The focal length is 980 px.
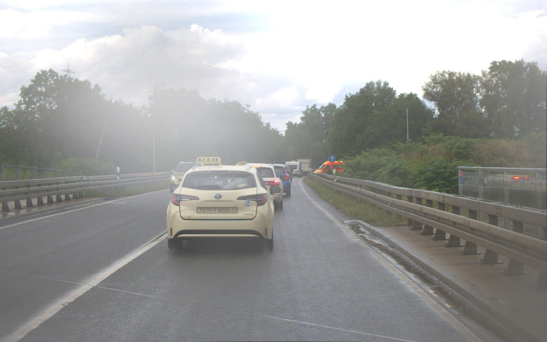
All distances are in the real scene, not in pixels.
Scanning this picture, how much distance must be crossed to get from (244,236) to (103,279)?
340 cm

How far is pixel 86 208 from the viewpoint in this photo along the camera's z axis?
2988 centimetres

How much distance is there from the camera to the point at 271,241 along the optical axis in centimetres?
1539

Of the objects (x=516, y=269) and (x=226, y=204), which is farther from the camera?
(x=226, y=204)

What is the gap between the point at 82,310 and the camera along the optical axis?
9.80 meters

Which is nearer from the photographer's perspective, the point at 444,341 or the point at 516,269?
the point at 444,341

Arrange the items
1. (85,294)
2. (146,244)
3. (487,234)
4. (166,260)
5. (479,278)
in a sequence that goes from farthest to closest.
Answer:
(146,244)
(166,260)
(487,234)
(479,278)
(85,294)

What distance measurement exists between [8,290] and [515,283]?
19.0ft

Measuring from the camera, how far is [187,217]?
15230 millimetres

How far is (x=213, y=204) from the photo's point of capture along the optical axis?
15.2 meters

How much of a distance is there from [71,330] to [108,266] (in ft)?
17.0

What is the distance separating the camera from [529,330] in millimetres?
8367

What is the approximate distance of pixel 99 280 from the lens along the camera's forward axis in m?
11.8

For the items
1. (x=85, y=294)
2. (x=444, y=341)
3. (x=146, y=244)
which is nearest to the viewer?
(x=444, y=341)

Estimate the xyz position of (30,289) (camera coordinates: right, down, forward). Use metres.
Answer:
(-2.78, 1.40, 11.24)

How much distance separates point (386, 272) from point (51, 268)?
178 inches

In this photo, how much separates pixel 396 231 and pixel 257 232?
208 inches

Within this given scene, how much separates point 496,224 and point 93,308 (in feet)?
19.1

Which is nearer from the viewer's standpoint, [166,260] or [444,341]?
[444,341]

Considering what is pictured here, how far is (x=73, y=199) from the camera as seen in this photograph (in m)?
34.1

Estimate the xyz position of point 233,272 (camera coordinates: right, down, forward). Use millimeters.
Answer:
(-517, 1414, 13272)

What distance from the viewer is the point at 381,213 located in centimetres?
2644

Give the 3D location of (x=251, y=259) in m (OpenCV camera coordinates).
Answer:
(-0.31, 1.42, 15.17)
